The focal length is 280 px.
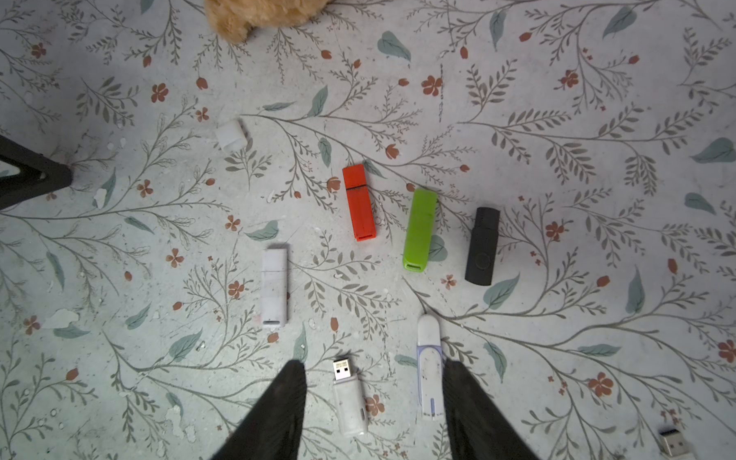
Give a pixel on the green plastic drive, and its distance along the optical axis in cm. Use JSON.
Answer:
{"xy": [418, 229], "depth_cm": 20.7}

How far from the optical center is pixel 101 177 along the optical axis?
242 mm

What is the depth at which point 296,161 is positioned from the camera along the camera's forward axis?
22.8cm

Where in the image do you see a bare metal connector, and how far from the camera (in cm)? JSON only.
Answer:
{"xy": [342, 370], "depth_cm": 20.9}

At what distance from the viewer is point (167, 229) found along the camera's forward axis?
0.233 metres

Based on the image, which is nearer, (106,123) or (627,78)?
(627,78)

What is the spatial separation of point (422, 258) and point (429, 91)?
0.128 m

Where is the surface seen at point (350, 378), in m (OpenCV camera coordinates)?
(-0.012, 0.102, 0.207)

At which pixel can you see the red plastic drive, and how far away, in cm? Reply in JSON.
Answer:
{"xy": [358, 201], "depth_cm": 21.4}

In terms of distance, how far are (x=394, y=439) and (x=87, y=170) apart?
0.330 m

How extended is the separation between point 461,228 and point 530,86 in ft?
0.400

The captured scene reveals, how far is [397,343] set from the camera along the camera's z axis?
21.2 centimetres

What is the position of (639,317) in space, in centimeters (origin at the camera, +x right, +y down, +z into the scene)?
(19.9, 6.0, 19.8)

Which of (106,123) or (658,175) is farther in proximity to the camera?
(106,123)

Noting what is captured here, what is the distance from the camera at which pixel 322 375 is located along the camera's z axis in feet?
0.707

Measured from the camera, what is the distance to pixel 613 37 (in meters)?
0.212

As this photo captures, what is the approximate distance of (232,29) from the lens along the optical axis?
219 mm

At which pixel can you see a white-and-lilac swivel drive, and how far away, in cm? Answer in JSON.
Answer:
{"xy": [429, 366], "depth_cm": 19.9}

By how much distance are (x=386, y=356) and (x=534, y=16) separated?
283 mm

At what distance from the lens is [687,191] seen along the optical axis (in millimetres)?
200
